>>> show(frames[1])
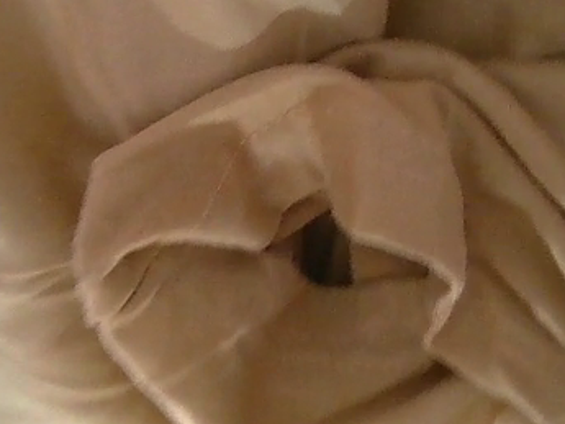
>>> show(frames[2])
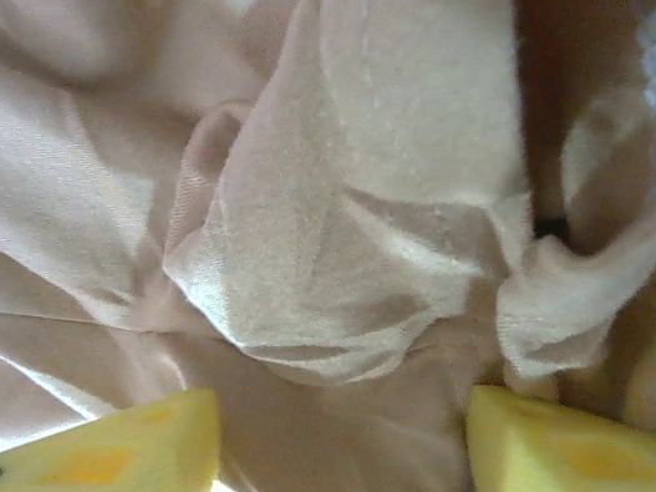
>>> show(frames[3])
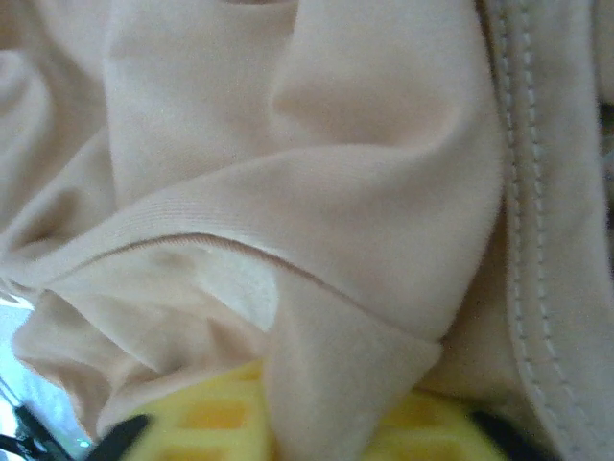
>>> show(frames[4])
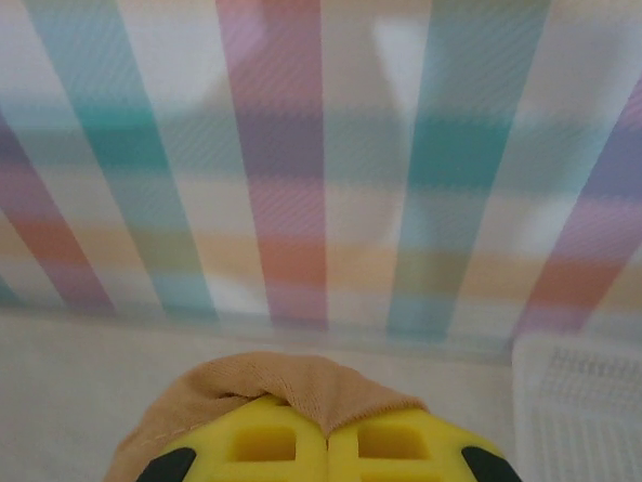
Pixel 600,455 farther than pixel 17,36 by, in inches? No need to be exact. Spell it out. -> Four inches
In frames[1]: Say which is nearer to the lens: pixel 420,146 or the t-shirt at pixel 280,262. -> Pixel 420,146
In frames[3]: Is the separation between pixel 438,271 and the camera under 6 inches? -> Yes
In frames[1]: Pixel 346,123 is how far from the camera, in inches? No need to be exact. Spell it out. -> Four inches
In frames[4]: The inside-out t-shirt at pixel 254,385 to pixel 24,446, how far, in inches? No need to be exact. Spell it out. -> Twenty-three inches
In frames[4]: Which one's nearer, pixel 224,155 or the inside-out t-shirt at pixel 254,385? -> The inside-out t-shirt at pixel 254,385
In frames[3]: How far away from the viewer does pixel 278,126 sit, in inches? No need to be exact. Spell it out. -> Three inches
